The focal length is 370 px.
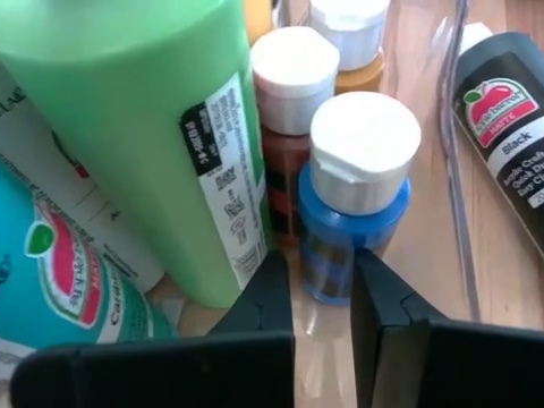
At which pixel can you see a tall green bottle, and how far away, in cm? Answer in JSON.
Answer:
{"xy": [155, 125], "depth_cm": 7.4}

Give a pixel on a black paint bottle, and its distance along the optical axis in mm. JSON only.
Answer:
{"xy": [534, 147], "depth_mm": 160}

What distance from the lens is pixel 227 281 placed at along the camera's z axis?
14.6 centimetres

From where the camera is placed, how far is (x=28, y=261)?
73 mm

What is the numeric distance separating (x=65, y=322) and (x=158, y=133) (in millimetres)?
48

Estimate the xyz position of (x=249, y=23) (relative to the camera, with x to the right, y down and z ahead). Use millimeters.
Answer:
(-6, -53, 107)

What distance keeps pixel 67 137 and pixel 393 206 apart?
8.3cm

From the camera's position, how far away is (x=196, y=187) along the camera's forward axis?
3.72 inches

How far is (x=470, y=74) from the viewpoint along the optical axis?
0.622 feet

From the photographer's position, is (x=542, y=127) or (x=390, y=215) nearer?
(x=390, y=215)

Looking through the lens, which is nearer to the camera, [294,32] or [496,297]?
[294,32]

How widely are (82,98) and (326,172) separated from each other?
56 millimetres

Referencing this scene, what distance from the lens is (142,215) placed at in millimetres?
104

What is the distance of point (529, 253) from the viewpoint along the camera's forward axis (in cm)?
17.7

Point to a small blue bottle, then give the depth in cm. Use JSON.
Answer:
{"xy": [350, 194], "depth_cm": 9.4}

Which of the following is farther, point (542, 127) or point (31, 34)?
point (542, 127)

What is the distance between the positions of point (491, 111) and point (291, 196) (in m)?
0.115

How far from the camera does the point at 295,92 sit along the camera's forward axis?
0.103 m

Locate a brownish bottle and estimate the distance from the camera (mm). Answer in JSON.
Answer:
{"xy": [290, 96], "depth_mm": 105}

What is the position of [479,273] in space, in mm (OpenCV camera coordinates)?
(100, 33, 174)

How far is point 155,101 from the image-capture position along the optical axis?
6.9cm
